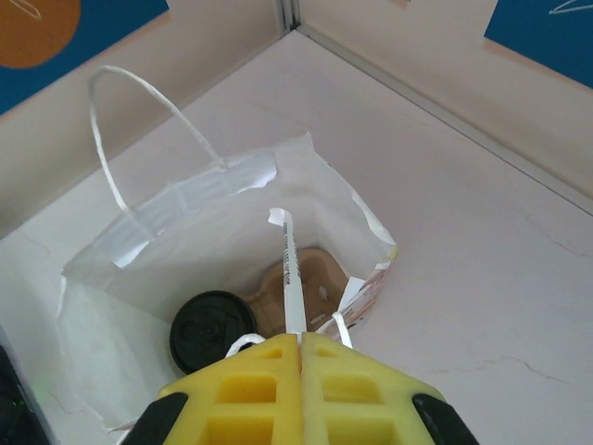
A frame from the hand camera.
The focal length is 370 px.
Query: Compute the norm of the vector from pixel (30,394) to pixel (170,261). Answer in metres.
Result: 0.320m.
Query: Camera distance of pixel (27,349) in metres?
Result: 0.496m.
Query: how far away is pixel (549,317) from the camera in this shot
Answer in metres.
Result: 0.446m.
